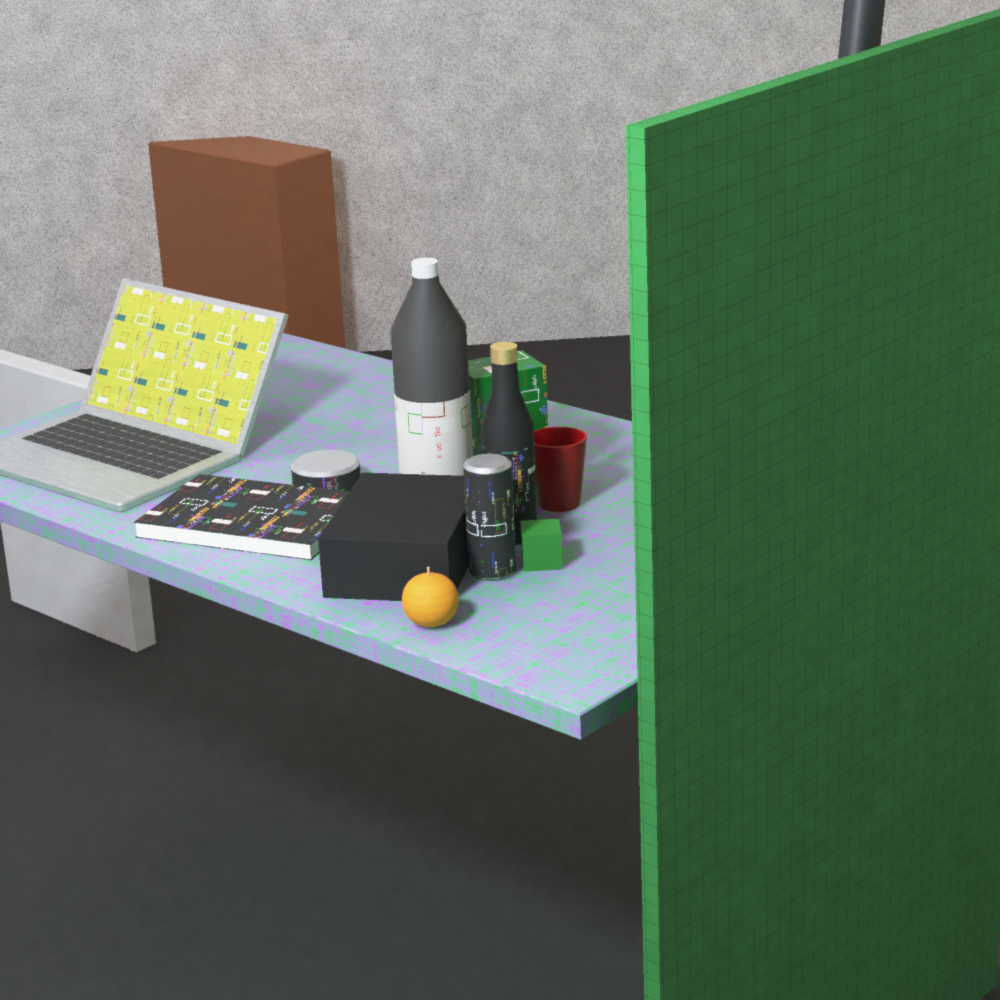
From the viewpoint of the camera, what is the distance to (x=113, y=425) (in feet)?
9.47

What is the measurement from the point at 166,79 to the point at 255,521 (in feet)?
8.68

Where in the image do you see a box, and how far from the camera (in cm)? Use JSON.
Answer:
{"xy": [394, 535], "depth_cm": 235.3}

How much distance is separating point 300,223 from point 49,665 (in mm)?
1467

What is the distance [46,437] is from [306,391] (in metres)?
0.37

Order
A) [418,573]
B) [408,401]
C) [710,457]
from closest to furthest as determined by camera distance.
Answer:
1. [710,457]
2. [418,573]
3. [408,401]

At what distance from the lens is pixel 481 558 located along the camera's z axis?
239.3cm

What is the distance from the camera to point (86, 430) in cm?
287.3

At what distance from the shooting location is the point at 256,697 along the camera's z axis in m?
3.58

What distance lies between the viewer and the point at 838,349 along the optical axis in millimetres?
2125

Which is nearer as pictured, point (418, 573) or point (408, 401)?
point (418, 573)

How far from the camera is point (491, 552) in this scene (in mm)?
2387

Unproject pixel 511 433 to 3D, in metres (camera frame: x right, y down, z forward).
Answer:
(0.013, -0.075, 2.442)

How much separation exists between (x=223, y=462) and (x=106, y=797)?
77.4 cm

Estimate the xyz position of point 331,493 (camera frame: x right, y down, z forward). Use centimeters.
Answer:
(-20.3, -0.8, 261.2)

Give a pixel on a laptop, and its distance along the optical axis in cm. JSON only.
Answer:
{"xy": [155, 400], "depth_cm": 287.8}

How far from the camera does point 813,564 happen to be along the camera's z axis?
218.1cm

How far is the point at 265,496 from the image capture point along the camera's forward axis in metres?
2.61

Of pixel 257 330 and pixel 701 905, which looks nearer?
pixel 701 905
